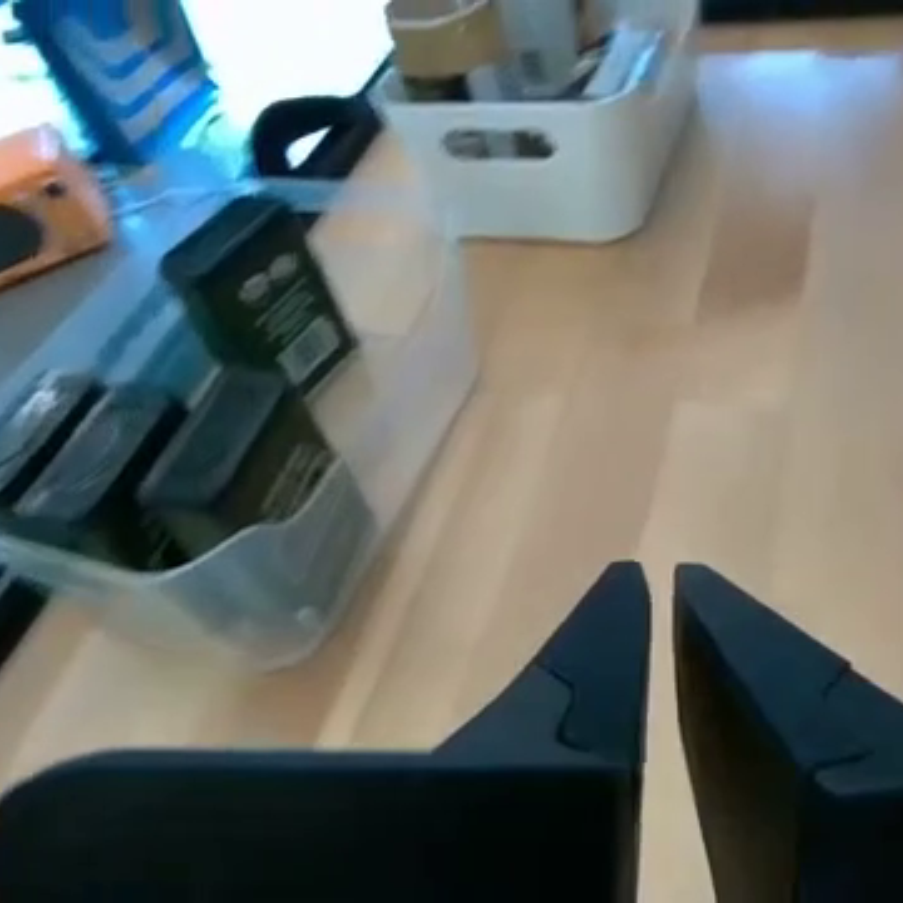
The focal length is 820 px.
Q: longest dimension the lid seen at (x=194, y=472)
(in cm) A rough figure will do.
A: about 5 cm
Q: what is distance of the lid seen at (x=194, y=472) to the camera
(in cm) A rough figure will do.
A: about 25 cm
